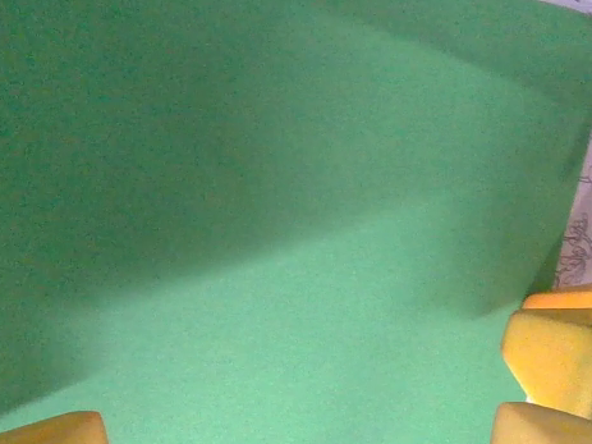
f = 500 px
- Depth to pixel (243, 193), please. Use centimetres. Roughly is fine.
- 11 centimetres.
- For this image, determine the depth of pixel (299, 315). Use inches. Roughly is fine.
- 5 inches.
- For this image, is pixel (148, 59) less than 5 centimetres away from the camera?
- No.
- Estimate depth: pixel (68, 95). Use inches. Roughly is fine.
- 4 inches.
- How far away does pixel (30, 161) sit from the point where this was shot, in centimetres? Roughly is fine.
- 9 centimetres.
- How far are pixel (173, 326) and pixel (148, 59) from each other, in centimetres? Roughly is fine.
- 6 centimetres.
